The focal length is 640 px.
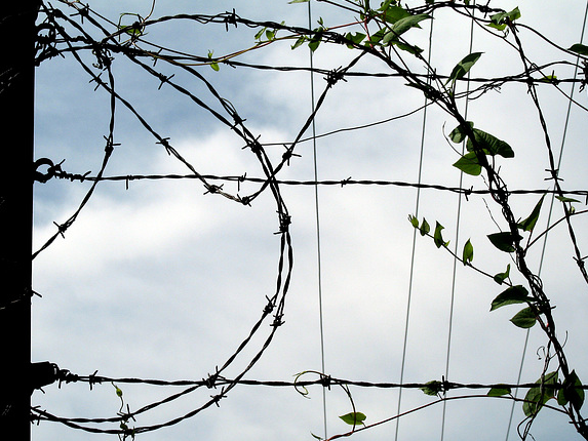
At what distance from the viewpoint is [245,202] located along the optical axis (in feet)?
6.74

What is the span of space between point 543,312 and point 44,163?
163 centimetres

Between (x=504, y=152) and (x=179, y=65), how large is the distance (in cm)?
108

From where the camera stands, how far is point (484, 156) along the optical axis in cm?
199

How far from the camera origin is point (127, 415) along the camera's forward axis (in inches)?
76.7

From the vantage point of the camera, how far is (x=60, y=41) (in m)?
2.09

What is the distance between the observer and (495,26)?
6.85 ft

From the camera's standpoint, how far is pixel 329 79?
2.15m

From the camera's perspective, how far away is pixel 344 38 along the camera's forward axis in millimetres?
2103

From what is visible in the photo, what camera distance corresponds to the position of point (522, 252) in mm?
1931

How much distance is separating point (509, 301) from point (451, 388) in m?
0.34

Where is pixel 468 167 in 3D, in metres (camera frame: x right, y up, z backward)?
(0.55, 0.17, -2.01)

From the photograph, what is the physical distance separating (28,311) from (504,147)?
1.54 meters

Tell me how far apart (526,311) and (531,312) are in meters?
0.01

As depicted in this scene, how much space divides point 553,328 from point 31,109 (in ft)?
5.78

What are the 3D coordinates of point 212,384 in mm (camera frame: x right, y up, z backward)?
(-246, -497, -1949)

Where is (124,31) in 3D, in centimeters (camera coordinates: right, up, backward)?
(-57, 64, -216)

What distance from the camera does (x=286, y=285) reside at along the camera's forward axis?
2014mm
